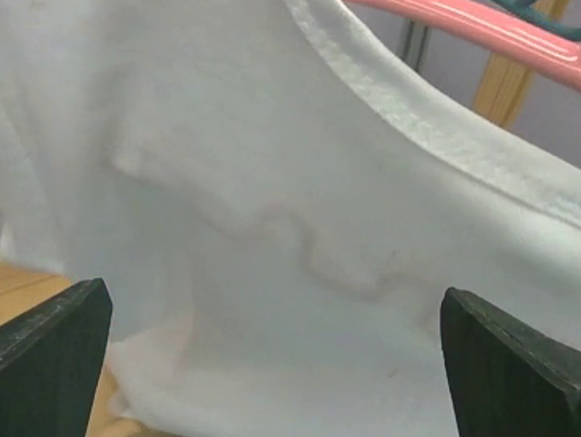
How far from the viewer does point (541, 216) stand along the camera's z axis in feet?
0.516

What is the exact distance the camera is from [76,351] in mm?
125

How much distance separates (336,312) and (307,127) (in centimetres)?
9.3

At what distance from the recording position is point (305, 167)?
0.195 meters

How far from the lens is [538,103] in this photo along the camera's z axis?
30.32 inches

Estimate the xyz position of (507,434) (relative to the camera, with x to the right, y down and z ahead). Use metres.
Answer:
(0.037, 0.036, 0.105)

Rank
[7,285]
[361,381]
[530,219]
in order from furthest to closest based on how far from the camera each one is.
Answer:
1. [7,285]
2. [361,381]
3. [530,219]

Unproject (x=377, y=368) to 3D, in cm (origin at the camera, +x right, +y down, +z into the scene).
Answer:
(3.7, 6.4, 26.7)

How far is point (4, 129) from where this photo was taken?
0.740 ft

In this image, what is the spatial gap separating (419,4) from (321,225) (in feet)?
0.291

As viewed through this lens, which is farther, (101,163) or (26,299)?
(26,299)

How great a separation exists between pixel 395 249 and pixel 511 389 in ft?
0.324

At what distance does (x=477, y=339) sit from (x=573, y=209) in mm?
54

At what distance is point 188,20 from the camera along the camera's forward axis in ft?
0.576

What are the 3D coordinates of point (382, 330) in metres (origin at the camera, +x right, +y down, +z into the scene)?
(0.035, 0.043, 0.242)

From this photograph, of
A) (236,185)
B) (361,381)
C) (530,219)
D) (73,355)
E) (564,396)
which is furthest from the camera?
(361,381)

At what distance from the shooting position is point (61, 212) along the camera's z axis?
0.828ft

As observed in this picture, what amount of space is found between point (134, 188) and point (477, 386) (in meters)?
0.161

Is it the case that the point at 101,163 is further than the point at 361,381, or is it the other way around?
the point at 361,381

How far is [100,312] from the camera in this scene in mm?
141

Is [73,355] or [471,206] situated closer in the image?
[73,355]

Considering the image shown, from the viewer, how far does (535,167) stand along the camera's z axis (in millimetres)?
154

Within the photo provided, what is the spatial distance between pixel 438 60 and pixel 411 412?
0.699 metres
